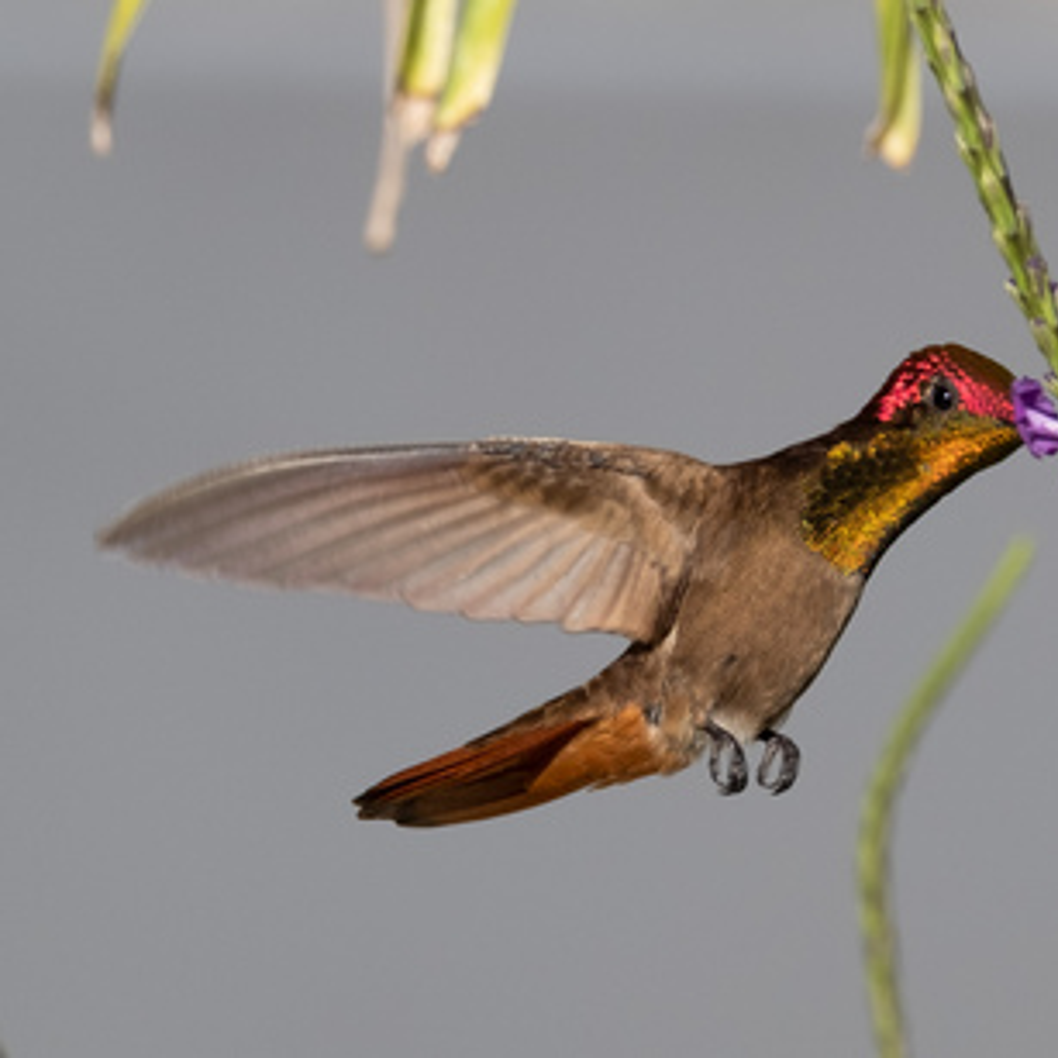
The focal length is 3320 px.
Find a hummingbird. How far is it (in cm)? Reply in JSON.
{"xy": [604, 566], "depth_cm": 32.6}
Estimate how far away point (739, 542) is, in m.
0.326
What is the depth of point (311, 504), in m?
0.303
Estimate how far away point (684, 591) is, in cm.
33.1
